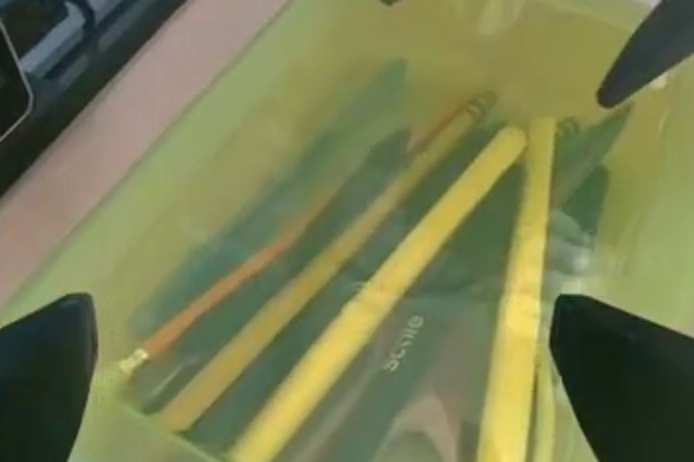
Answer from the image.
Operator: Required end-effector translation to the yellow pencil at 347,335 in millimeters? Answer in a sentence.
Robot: The move is 11 mm right, 39 mm down and 66 mm forward.
